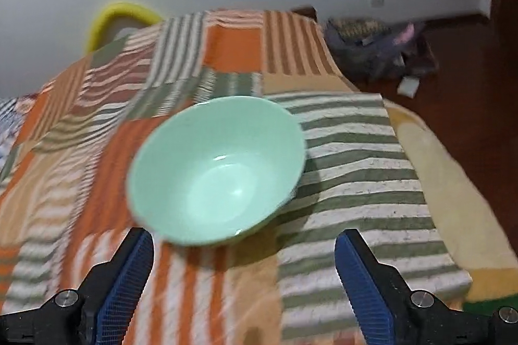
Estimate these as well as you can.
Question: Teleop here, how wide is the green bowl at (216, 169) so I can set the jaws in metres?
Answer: approx. 0.148 m

